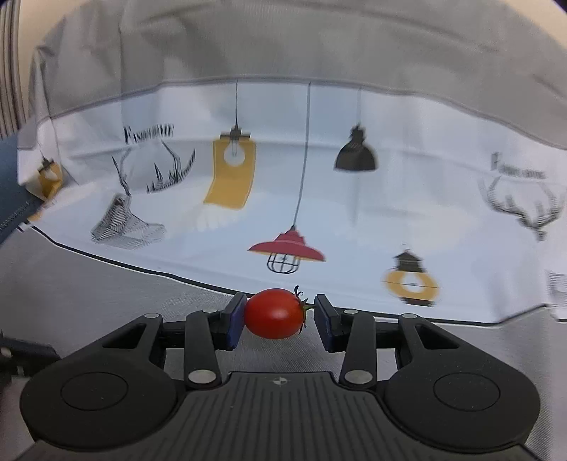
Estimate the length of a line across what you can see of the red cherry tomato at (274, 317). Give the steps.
True size ≈ 2.6 cm
Edges: (274, 288), (274, 339)
Apparent size = 339 - 288 = 51 px
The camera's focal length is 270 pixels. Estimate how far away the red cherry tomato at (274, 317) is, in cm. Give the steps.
Distance from the camera = focal length * true size / apparent size = 270 * 2.6 / 51 = 13.8 cm
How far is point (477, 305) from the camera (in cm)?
21.3
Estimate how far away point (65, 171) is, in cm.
37.3
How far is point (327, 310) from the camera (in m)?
0.11
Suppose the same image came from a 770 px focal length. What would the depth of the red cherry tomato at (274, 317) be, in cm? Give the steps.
Distance from the camera = focal length * true size / apparent size = 770 * 2.6 / 51 = 39.3 cm
